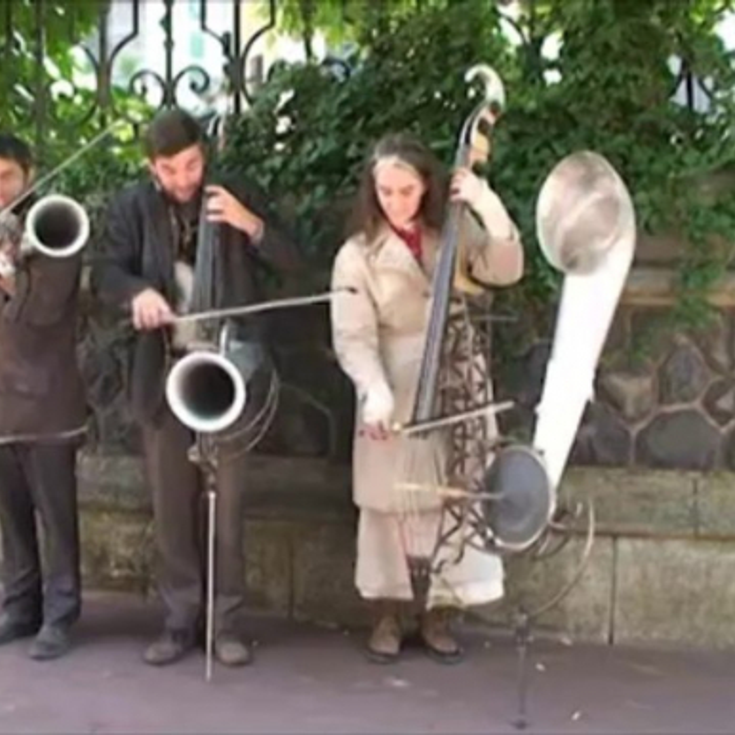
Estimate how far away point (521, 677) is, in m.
4.098
